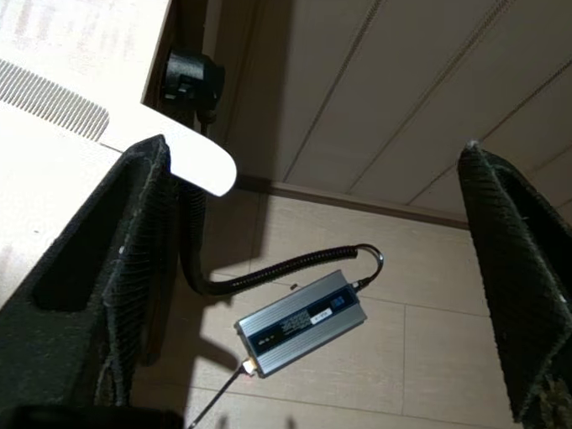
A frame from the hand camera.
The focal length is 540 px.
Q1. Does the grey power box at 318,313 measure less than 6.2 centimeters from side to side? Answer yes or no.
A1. no

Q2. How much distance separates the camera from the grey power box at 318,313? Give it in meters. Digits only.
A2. 1.092

